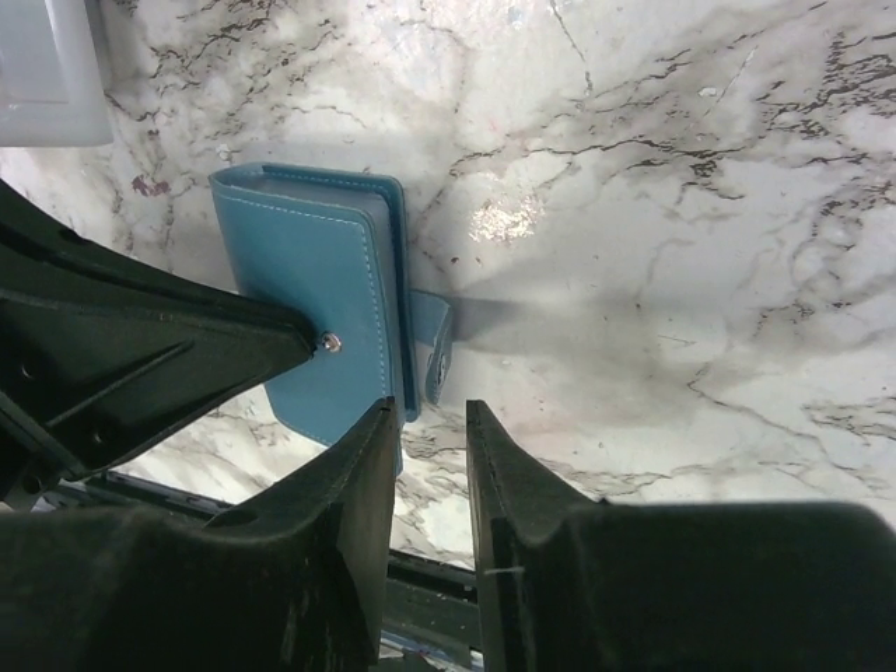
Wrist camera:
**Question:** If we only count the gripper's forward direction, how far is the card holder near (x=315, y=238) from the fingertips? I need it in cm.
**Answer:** I'd say 5.1 centimeters.

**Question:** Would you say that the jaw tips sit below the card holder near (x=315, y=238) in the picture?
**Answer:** Yes.

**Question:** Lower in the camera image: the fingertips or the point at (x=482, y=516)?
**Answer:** The point at (x=482, y=516) is lower in the camera image.

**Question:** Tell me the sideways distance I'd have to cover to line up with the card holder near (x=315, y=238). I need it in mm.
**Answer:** Something like 36 millimeters left.

